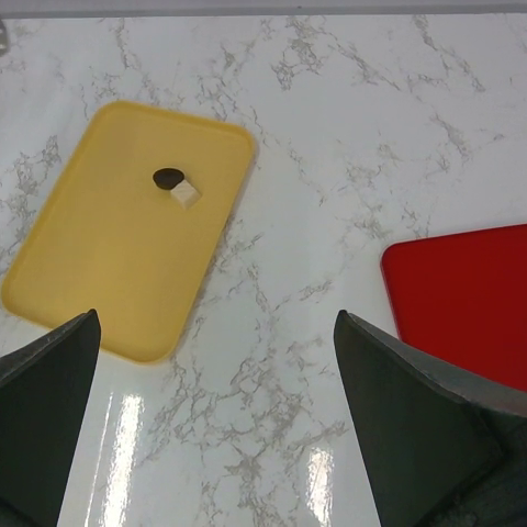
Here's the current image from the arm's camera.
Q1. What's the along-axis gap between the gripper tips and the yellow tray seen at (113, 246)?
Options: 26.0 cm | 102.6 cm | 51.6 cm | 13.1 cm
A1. 26.0 cm

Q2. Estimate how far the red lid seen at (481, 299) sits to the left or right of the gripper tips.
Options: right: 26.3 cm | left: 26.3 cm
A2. right: 26.3 cm

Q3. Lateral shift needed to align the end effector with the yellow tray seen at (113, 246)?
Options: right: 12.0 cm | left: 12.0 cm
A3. left: 12.0 cm

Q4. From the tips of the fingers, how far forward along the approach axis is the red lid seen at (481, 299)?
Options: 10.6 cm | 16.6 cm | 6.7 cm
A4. 16.6 cm

